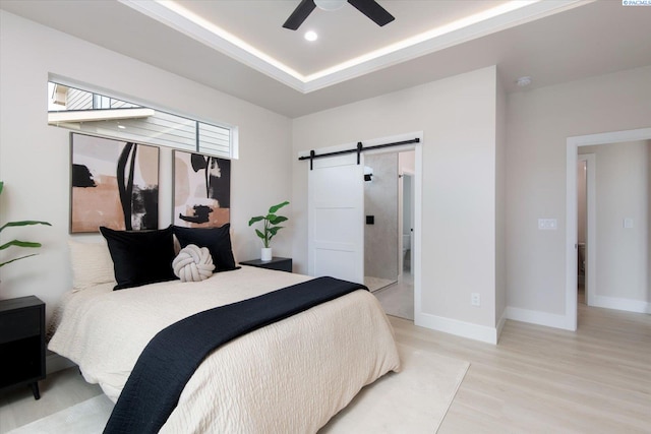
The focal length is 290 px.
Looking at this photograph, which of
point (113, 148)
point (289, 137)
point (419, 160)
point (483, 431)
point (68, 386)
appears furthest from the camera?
point (289, 137)

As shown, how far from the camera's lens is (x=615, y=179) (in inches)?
148

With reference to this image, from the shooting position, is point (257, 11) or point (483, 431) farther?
point (257, 11)

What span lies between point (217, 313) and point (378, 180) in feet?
14.2

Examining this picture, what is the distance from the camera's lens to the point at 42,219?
2.27 m

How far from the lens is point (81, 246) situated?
2.31m

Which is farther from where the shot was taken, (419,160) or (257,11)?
(419,160)

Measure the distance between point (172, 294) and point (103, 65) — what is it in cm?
213

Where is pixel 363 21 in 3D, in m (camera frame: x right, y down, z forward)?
(0.32, -1.62, 2.43)

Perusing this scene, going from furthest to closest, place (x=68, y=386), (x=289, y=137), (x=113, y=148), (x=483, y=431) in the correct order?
1. (x=289, y=137)
2. (x=113, y=148)
3. (x=68, y=386)
4. (x=483, y=431)

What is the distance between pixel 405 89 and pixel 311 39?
4.18 ft

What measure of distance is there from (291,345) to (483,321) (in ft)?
7.32

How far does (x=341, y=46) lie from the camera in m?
2.80

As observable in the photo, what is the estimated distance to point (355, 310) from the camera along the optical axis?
2.00m

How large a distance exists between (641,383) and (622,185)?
272 cm

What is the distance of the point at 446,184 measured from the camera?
10.2 ft

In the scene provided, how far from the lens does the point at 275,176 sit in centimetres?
420

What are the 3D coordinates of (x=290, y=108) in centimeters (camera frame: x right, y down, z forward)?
(-48, -149, 402)

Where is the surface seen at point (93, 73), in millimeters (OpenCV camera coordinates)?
(-1990, -1228, 2506)

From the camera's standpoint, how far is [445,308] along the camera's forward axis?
311cm

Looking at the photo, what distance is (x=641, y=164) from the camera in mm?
3623

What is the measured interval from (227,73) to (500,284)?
3.67 metres
